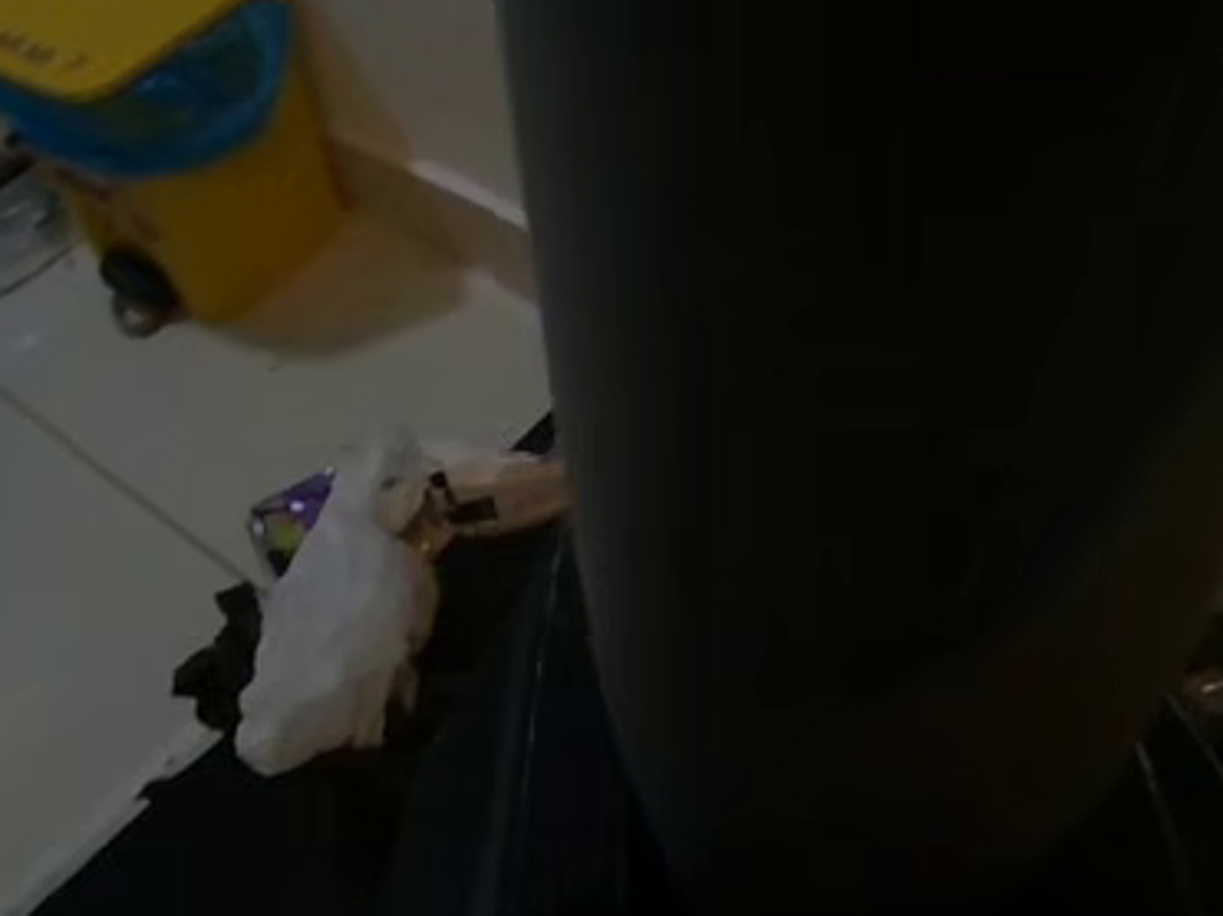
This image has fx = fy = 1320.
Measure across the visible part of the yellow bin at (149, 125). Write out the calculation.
Actual span ≈ 17.6 cm
Endpoints: (68, 179), (292, 33)
Apparent span = √((292 − 68)² + (179 − 33)²) = 267 px
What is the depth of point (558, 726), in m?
0.07
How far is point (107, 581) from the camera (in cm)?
76.7
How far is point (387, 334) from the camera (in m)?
0.87
